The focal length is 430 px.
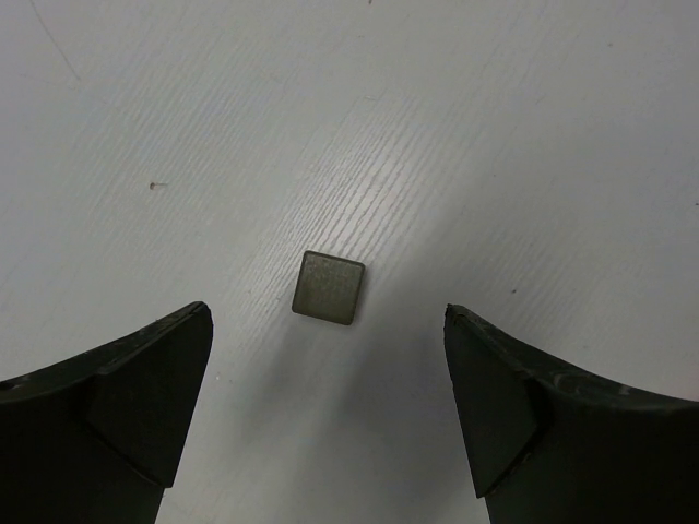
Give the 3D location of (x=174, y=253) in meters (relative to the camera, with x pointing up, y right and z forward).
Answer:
(0.007, -0.090, 0.231)

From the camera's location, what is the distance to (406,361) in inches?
8.75

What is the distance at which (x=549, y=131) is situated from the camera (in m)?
0.218

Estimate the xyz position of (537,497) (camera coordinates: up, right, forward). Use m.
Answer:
(-0.043, 0.037, 0.079)

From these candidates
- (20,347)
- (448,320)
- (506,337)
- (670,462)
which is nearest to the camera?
(670,462)

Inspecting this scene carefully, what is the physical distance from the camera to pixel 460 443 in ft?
0.721

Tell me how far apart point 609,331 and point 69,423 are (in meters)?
0.231

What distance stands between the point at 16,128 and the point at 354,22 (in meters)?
0.197

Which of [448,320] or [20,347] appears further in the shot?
[20,347]

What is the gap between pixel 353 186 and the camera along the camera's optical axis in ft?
0.739

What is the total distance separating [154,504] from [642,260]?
0.235 meters

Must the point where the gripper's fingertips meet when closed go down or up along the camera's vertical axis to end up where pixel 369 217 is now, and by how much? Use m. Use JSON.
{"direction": "up", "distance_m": 0.042}

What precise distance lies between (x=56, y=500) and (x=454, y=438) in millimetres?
189

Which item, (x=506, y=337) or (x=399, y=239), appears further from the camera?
(x=399, y=239)

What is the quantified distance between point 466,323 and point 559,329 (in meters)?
0.121

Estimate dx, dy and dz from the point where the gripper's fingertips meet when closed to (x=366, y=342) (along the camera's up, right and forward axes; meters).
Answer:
(-0.023, 0.018, 0.074)

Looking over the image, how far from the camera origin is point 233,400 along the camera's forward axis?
0.228 meters

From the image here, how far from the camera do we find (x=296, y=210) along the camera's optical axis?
0.227 m

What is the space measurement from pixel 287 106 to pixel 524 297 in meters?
0.159

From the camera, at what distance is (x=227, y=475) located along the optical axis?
0.228 meters

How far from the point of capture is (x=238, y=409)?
8.98 inches

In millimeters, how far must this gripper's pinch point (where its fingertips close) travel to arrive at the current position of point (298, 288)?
51

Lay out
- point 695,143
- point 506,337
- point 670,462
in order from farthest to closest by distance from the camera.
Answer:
point 695,143 > point 506,337 > point 670,462

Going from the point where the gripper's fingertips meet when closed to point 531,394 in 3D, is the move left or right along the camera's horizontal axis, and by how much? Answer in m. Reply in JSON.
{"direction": "right", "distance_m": 0.041}

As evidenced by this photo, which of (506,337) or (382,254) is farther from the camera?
(382,254)

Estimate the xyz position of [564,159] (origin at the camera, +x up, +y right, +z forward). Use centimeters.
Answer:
(5.4, 11.4, 21.7)

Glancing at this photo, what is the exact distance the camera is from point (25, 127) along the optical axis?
0.781 ft
